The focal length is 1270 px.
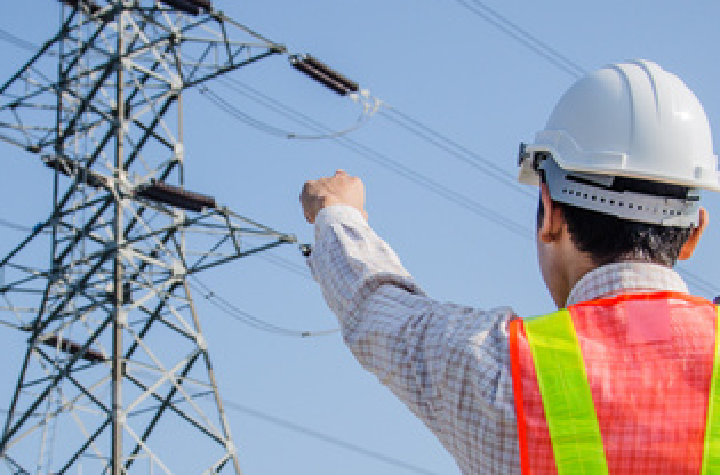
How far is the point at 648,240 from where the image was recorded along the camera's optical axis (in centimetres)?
213

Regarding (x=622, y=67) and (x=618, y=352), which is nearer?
(x=618, y=352)

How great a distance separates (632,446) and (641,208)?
481 mm

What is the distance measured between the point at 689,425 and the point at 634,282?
300mm

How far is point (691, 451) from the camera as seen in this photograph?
71.1 inches

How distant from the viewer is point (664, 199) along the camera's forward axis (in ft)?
7.09

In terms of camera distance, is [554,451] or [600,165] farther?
[600,165]

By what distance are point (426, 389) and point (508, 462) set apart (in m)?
0.18

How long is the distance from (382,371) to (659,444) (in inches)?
17.6

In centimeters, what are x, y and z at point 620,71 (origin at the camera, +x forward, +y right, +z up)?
(238, 48, 30)

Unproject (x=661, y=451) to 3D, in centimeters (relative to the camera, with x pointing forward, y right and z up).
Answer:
(181, 43, -30)

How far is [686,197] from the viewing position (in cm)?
221

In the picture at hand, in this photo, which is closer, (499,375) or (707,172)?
(499,375)

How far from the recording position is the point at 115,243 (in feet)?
52.1

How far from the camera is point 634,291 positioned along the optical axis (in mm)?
2029

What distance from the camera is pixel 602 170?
216 cm

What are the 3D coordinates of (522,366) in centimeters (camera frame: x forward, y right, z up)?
(186, 24, -19)

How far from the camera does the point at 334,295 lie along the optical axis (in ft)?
6.95

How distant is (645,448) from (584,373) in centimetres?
14

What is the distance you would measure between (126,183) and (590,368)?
15215 millimetres

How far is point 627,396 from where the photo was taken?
6.02ft
